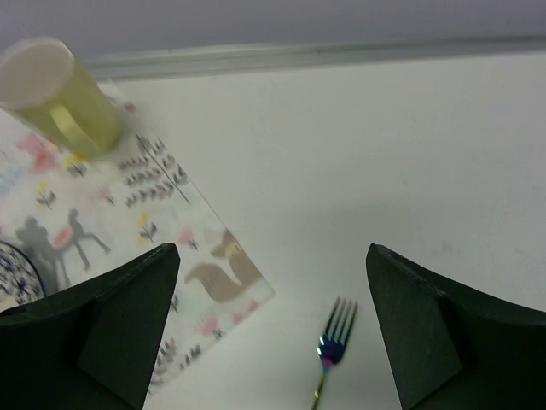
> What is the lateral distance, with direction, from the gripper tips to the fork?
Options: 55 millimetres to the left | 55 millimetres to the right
55 millimetres to the right
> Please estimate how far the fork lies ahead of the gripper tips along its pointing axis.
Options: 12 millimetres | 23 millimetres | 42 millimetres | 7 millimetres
23 millimetres
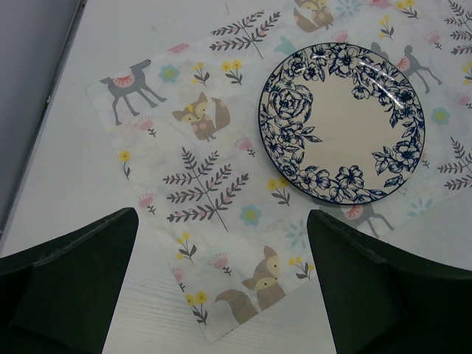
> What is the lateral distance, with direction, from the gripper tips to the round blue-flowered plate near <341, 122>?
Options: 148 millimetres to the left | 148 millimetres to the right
148 millimetres to the right
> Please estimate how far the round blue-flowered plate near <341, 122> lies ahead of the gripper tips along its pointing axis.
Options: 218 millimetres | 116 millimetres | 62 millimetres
218 millimetres
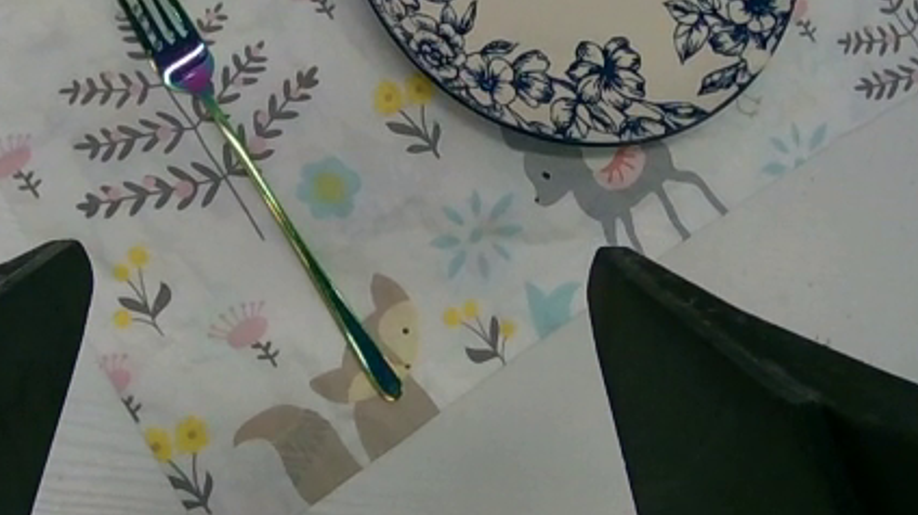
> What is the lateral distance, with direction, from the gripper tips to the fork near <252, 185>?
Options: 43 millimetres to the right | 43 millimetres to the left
43 millimetres to the left
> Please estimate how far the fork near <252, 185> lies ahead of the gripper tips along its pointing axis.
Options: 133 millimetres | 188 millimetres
133 millimetres
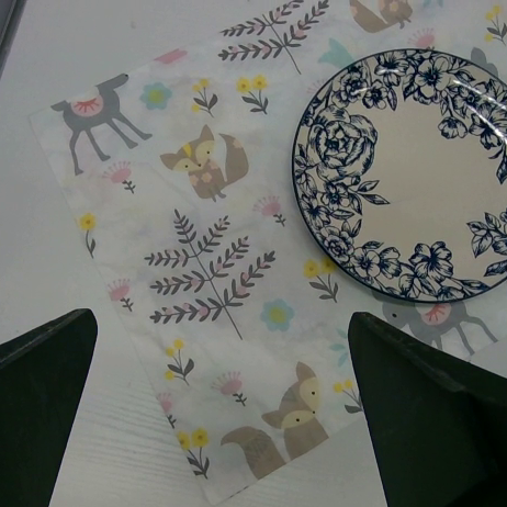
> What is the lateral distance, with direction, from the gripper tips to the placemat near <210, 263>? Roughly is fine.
18 millimetres to the left
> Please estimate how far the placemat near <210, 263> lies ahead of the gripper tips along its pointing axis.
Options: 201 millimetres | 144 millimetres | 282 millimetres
144 millimetres
